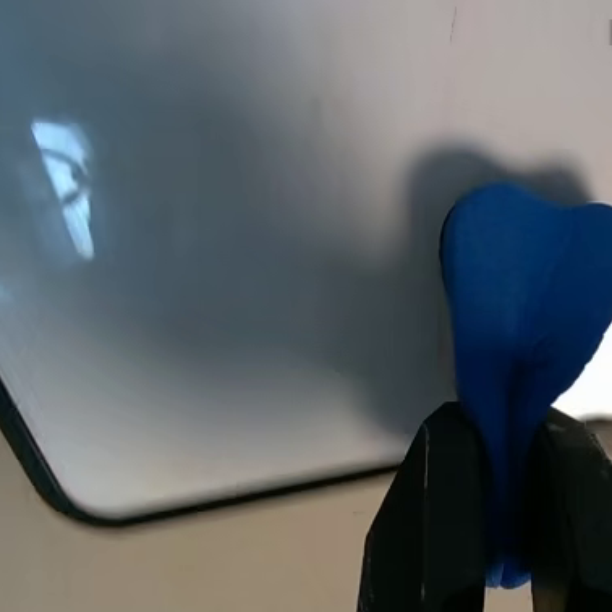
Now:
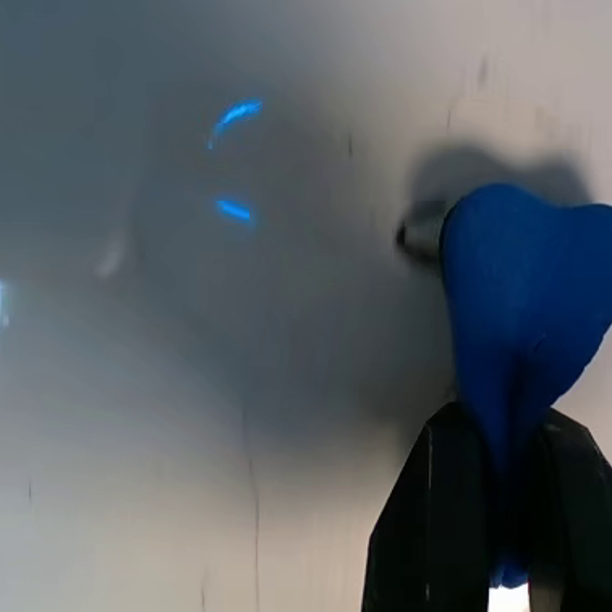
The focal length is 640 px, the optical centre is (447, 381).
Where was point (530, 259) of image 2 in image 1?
moved
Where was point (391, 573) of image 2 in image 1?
on the gripper
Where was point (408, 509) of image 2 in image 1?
on the gripper
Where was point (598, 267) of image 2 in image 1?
on the gripper
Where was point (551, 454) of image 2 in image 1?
on the gripper
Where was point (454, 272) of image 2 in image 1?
on the gripper
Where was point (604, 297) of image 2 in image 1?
on the gripper
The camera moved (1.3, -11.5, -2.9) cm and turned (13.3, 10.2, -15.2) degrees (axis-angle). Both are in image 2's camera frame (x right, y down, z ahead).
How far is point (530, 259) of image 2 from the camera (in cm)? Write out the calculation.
Same point in image 1: it moved, so can't triangulate
Depth by eye ≈ 10.4 cm
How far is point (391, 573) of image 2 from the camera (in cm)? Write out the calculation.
Same point in image 1: it moves with the camera, so can't triangulate
Depth by eye ≈ 7.7 cm
